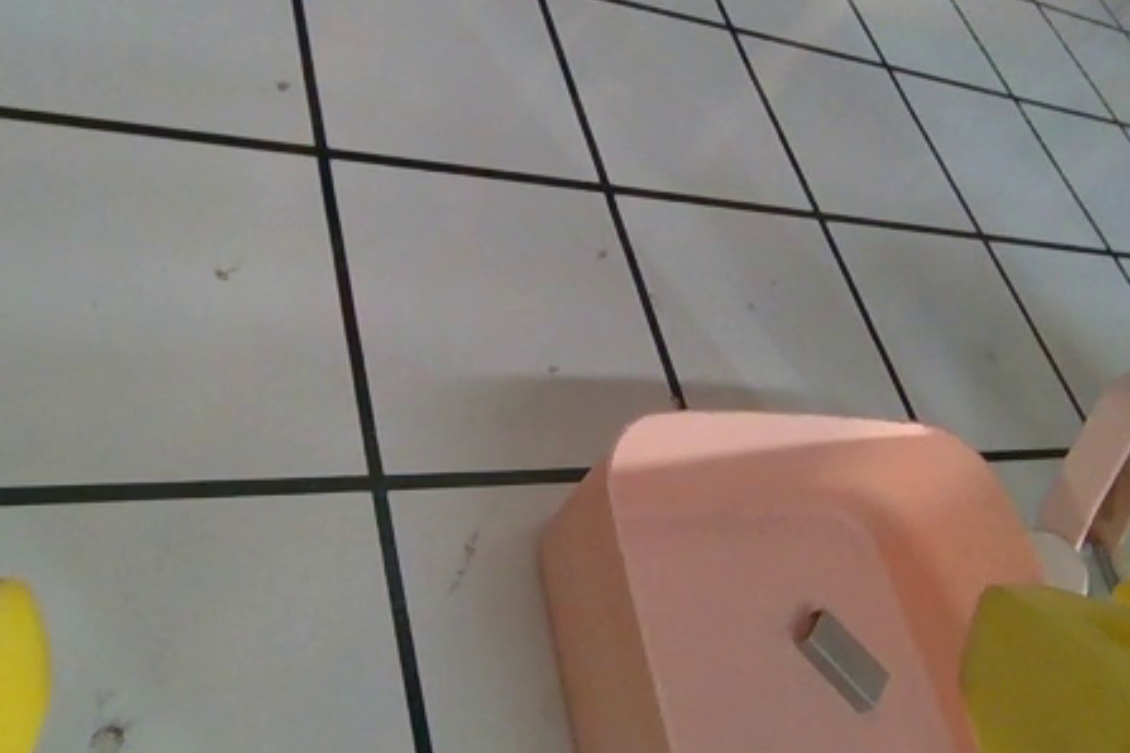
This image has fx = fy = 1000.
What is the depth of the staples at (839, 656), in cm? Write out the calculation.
Actual size ≈ 2.8 cm
Edge pixels: (805, 620), (879, 700)
Apparent size = sqrt((879 - 805)^2 + (700 - 620)^2) = 109 px
Distance = focal length * actual size / apparent size = 1000 * 2.8 / 109 = 25.7 cm
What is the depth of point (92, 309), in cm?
22.8
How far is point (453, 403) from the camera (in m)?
0.259
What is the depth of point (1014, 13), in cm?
60.2
